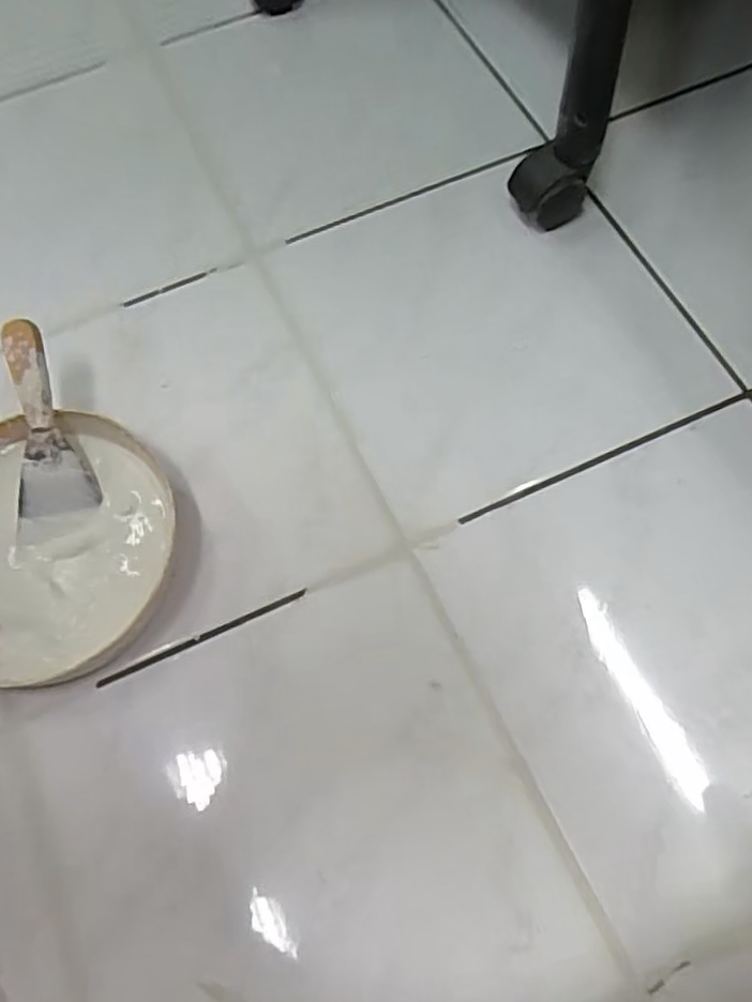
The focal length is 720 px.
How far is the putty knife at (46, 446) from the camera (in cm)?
52.4
